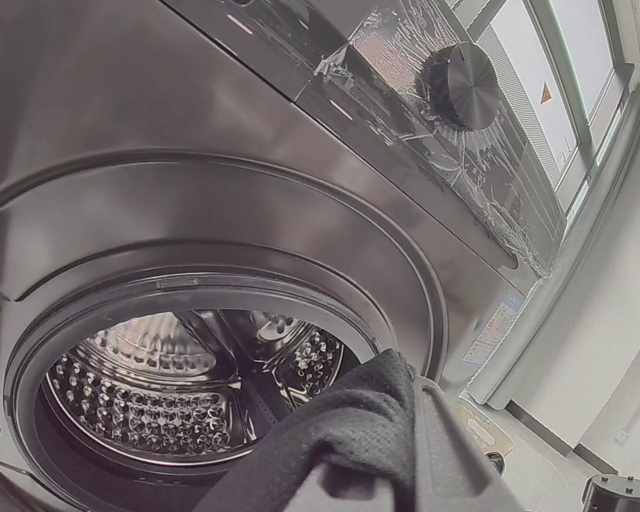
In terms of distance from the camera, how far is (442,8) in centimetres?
14.6

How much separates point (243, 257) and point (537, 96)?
1.723 m

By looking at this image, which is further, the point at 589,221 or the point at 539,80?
the point at 589,221

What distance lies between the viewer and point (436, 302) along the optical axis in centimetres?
26.6

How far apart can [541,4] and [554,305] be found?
196.3 cm

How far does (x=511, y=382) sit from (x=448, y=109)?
7.677 feet

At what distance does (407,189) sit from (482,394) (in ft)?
7.288

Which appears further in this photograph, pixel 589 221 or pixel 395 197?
pixel 589 221

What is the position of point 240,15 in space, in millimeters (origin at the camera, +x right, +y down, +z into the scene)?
(-42, -106, 117)

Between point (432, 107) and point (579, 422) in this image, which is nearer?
point (432, 107)

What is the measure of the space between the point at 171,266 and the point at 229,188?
55 mm

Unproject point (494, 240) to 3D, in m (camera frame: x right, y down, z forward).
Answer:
(0.159, -0.012, 0.254)

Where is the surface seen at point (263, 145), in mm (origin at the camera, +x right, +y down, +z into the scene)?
(-30, -55, 153)

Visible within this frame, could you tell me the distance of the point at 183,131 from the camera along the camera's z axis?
0.137 m

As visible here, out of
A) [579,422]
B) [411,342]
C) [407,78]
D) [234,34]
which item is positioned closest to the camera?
[234,34]

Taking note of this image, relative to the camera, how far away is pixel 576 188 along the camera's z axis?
5.202 ft

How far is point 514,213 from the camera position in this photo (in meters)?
0.246

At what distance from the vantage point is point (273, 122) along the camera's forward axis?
148 mm

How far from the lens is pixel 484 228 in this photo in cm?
24.0

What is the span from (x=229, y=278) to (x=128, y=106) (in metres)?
0.103

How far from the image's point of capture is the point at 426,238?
22.2 cm

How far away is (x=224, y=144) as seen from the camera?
0.147 m

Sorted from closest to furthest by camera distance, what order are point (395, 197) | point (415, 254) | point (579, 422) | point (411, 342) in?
point (395, 197)
point (415, 254)
point (411, 342)
point (579, 422)
